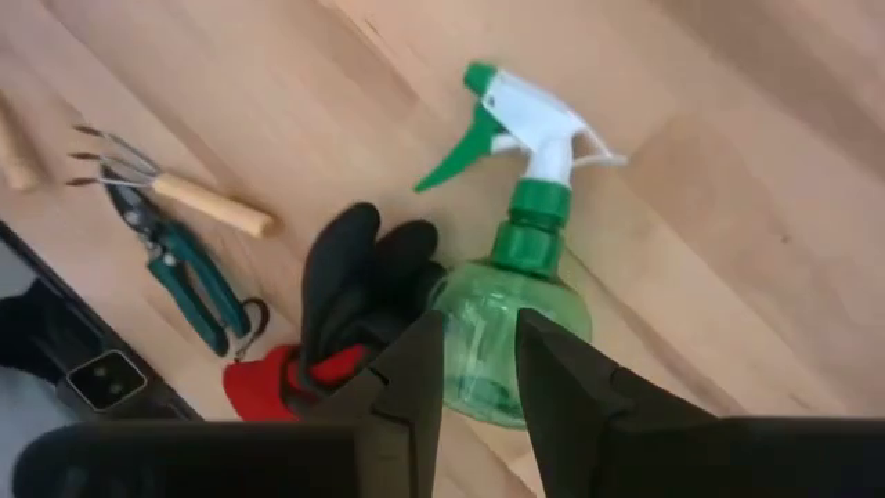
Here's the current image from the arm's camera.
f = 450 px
The remaining forward travel before the fingers are even with the tool handle @ <180, 188> is 20.5 centimeters.
The green spray bottle lies to the gripper's right.
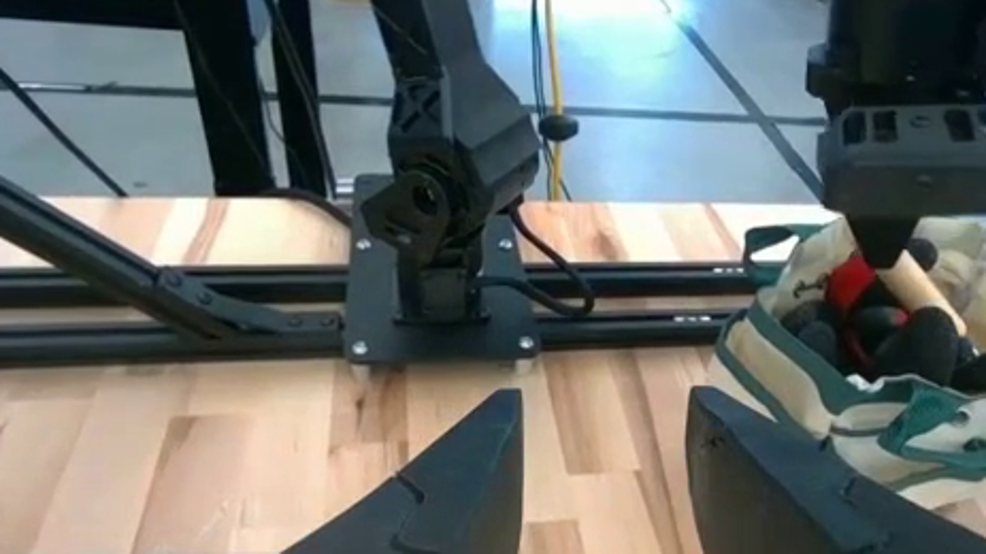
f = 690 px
The remaining forward travel before the fingers are even with the wooden handle is 23.8 centimeters.
The bag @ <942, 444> lies to the gripper's right.
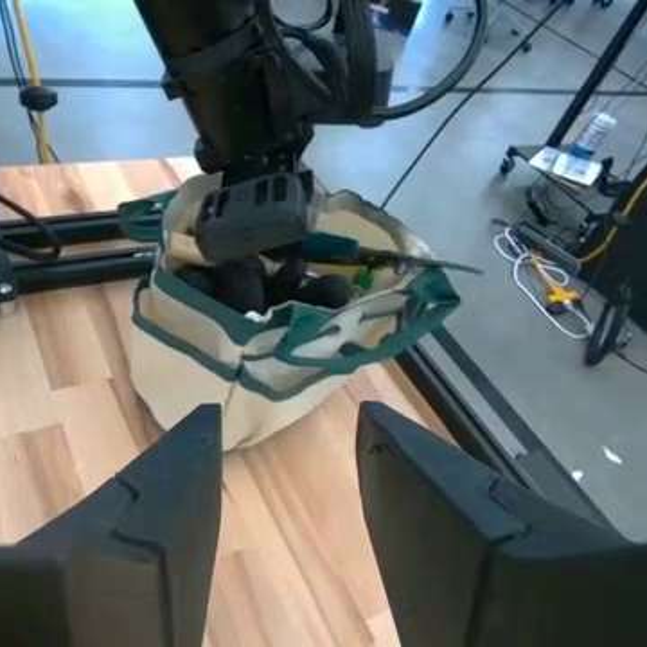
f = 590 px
The remaining forward travel before the fingers are even with the bag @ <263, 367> is 19.7 centimeters.
